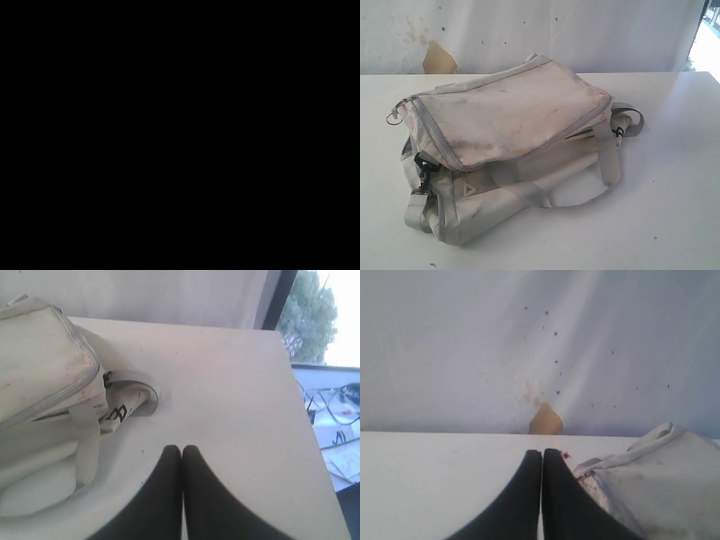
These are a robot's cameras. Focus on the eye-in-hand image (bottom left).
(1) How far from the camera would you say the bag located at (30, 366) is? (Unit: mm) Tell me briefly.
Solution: The depth of the bag located at (30, 366) is 458 mm.
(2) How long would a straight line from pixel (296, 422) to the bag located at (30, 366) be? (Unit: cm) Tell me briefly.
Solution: A string stretched from pixel (296, 422) to the bag located at (30, 366) would measure 49.6 cm.
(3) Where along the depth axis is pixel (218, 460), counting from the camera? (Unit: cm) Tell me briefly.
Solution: The distance between the lens and pixel (218, 460) is 53.2 cm.
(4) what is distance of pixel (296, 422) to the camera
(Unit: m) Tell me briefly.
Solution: The estimated depth of pixel (296, 422) from the camera is 0.605 m.
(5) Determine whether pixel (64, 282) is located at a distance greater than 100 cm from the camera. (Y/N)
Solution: N
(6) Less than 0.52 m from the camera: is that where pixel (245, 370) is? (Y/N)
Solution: N
